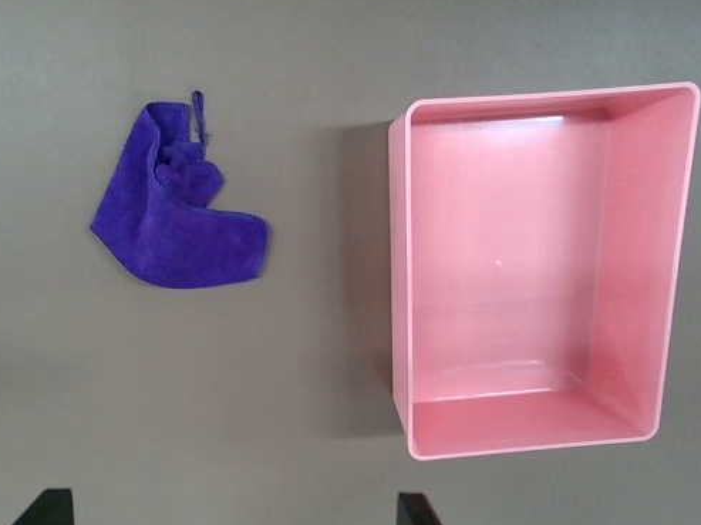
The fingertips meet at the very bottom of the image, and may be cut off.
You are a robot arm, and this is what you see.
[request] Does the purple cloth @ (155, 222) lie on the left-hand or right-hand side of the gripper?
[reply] Left.
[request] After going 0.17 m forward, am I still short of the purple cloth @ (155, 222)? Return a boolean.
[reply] True
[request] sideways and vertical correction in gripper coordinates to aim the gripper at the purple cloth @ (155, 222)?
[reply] Left by 0.101 m, up by 0.094 m.
